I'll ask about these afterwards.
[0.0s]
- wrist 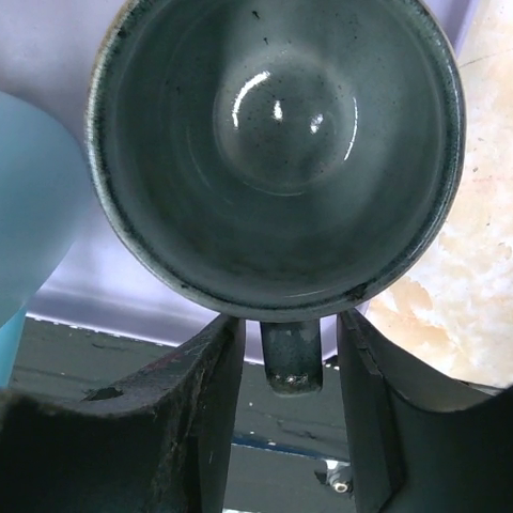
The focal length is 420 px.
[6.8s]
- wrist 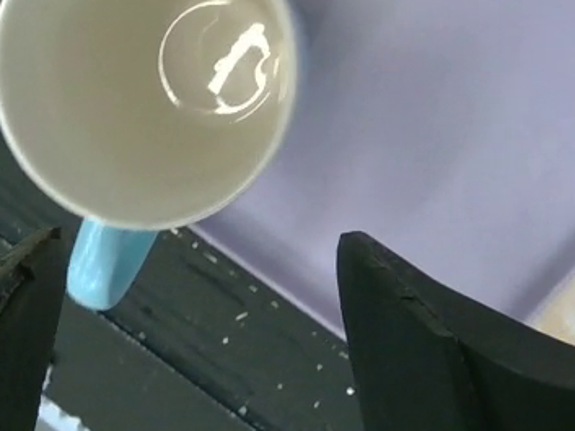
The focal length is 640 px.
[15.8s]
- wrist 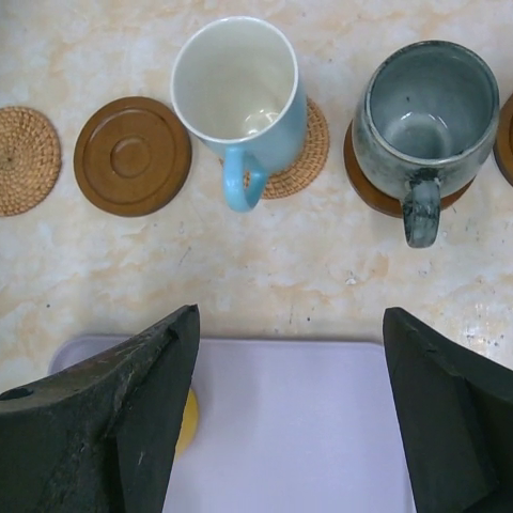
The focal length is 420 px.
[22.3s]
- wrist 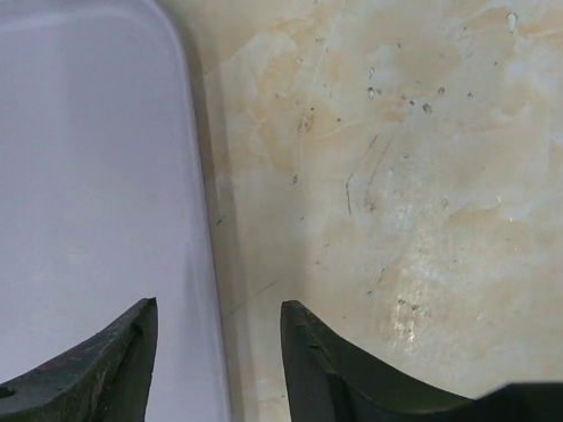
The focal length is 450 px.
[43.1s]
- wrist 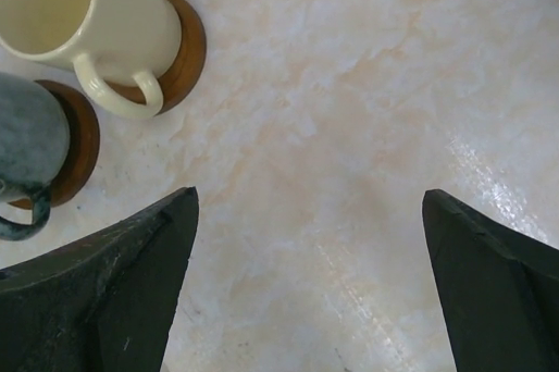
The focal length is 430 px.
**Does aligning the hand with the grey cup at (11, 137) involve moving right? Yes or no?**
No.

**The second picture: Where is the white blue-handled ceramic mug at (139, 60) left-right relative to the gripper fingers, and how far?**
Left: 3cm.

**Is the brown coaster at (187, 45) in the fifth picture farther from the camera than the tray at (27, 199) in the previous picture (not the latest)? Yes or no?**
Yes.

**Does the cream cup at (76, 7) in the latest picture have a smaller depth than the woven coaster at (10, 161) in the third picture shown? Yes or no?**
Yes.

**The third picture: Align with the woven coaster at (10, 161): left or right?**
Left.

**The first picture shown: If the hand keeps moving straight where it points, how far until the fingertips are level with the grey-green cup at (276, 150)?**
About 3cm.

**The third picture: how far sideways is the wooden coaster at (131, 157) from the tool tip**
Left: 15cm.

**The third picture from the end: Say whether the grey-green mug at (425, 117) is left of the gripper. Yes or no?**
No.

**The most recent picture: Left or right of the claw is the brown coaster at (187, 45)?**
Left.

